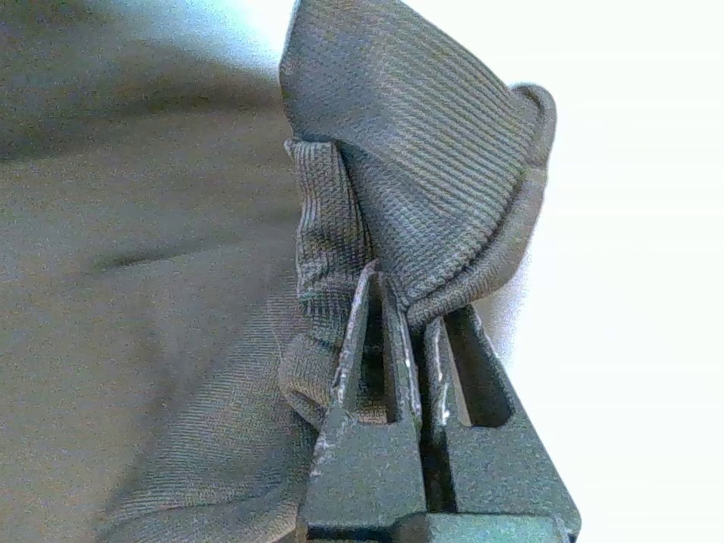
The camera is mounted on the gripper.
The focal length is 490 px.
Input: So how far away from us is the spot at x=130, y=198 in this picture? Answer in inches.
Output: 9.7 in
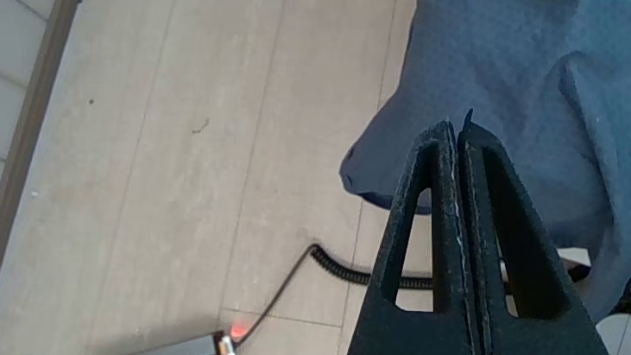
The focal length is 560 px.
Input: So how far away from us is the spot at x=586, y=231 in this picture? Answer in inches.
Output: 14.7 in
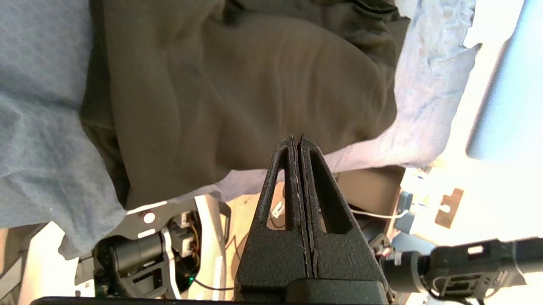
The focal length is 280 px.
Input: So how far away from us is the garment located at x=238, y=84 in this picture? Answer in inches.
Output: 9.8 in
